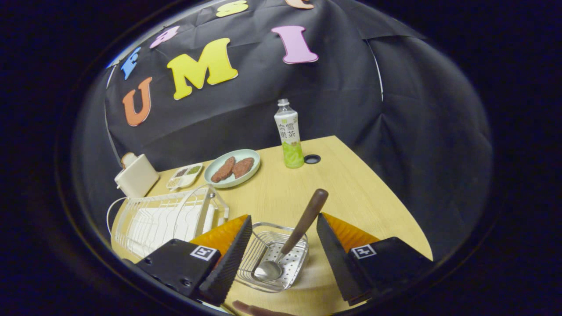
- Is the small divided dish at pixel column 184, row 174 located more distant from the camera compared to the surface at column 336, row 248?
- yes
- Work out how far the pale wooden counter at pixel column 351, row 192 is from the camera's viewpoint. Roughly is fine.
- 0.28 m
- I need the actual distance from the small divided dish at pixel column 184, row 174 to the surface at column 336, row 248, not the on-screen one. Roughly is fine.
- 0.59 m
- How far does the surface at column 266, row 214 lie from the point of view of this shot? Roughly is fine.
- 0.28 m
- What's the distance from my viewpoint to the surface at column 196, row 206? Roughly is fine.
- 0.32 m
